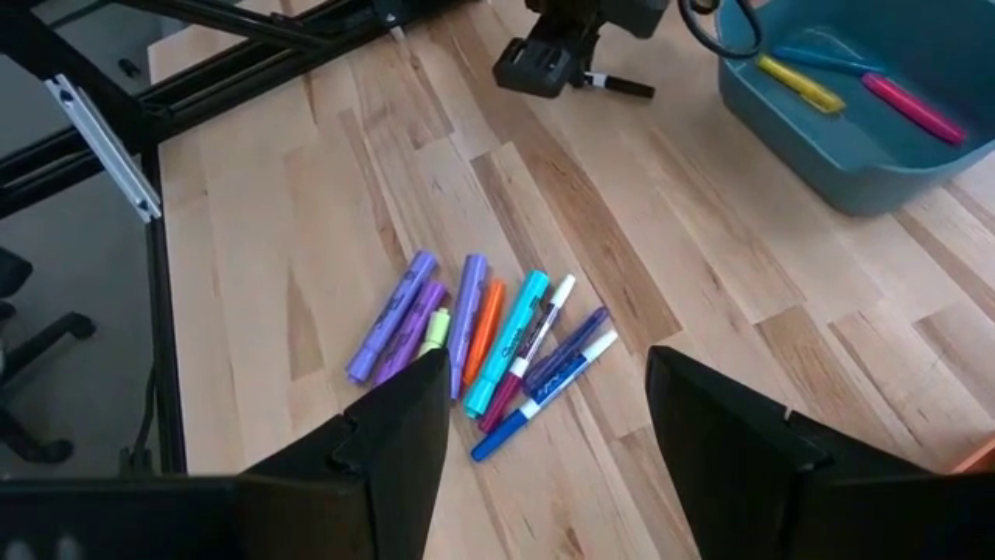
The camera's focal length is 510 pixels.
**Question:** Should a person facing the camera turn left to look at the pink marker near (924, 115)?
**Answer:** yes

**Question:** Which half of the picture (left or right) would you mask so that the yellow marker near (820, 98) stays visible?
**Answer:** left

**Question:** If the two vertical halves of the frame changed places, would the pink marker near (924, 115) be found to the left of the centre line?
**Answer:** yes

